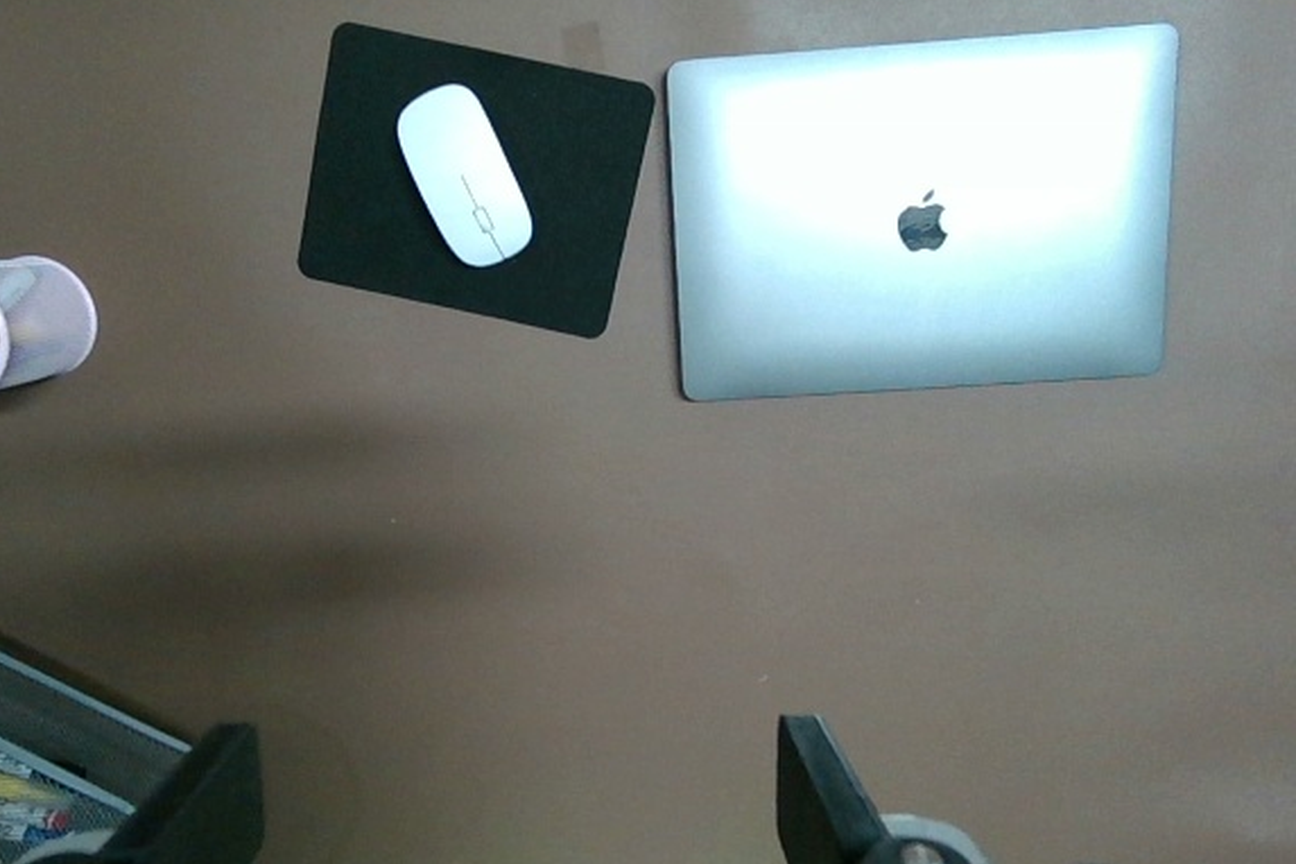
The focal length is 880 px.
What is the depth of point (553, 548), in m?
0.599
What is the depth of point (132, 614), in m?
0.624
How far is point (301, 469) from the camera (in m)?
0.598
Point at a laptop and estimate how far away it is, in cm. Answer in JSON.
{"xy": [905, 216], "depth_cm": 54.0}
